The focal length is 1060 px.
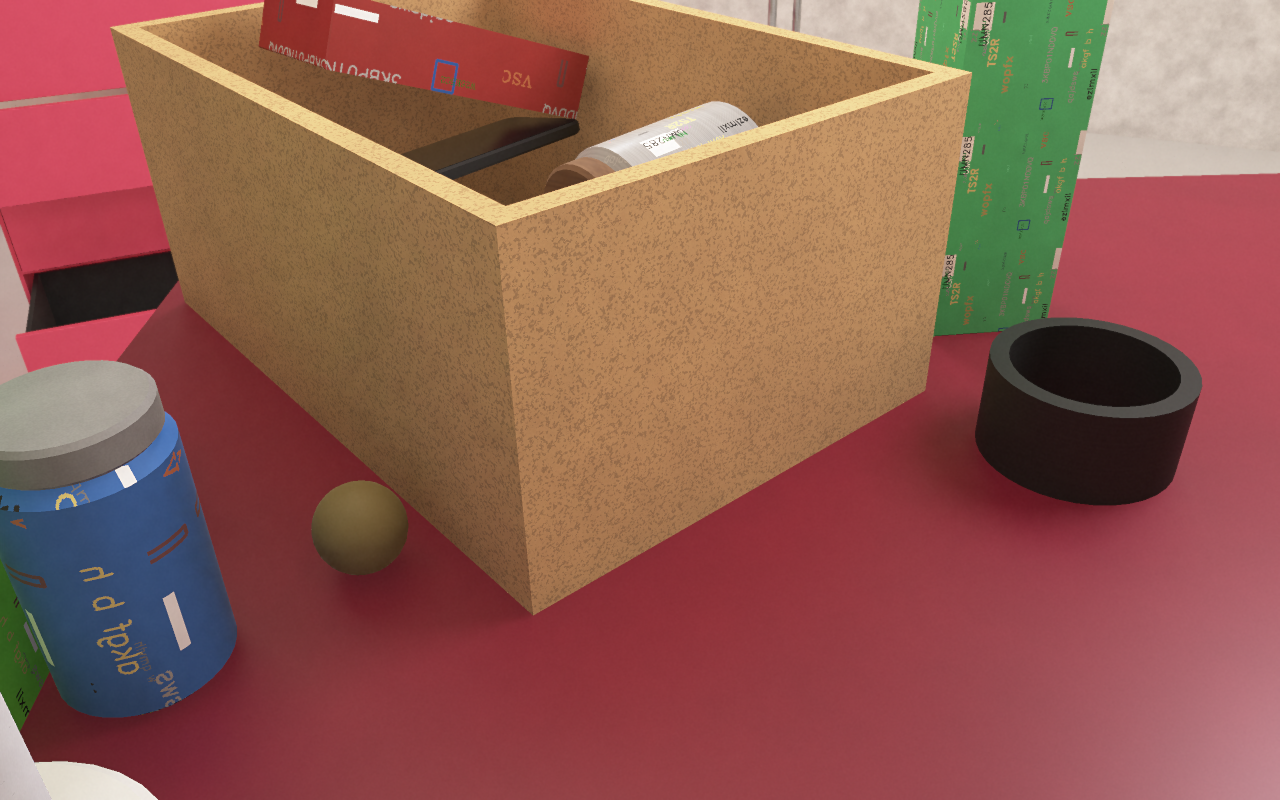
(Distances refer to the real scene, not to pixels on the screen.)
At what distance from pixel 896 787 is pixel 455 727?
0.16 meters

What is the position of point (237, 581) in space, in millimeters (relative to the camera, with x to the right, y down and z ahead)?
(-172, 77, 454)

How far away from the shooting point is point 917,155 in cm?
48.2

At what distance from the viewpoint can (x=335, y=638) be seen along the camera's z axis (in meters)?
0.42

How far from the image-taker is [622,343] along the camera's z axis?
0.40 m

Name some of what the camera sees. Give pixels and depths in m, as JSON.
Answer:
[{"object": "jar", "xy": [108, 539], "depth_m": 0.347}]

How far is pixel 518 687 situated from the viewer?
0.40 m

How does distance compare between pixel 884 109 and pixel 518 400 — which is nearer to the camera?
pixel 518 400

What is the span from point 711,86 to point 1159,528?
1.072 feet

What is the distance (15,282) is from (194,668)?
259.3cm

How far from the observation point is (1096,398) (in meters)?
0.55

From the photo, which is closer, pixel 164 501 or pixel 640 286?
pixel 164 501

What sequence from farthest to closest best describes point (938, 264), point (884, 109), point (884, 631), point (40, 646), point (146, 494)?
point (938, 264) → point (884, 109) → point (884, 631) → point (40, 646) → point (146, 494)

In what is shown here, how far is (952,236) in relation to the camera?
59.1 cm

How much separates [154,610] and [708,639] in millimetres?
203

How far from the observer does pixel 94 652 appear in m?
0.37

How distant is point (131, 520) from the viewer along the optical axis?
13.76 inches

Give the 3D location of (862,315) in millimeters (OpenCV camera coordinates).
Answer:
(106, -40, 505)
